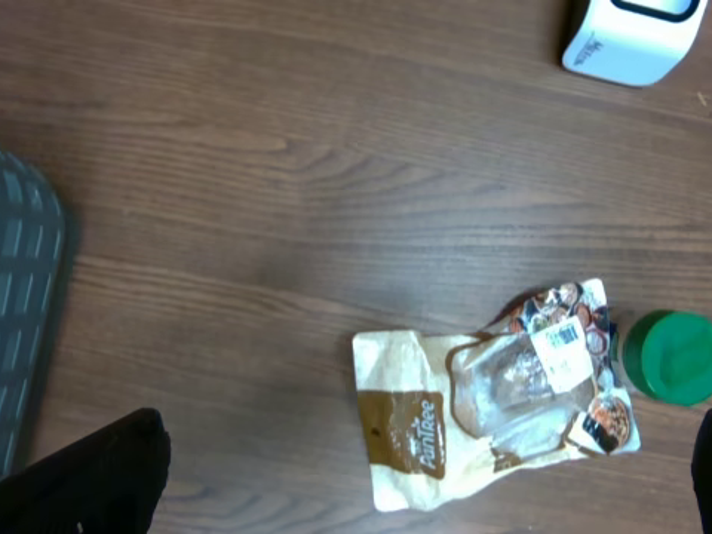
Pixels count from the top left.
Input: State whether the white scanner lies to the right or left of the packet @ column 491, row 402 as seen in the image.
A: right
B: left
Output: A
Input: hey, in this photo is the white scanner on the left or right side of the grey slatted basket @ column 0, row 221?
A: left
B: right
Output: B
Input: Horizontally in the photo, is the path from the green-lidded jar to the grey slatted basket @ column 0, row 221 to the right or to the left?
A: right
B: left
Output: B
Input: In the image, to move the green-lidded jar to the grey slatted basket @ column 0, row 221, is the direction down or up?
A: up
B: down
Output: A
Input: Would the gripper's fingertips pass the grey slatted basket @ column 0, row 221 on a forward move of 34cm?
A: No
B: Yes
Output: B
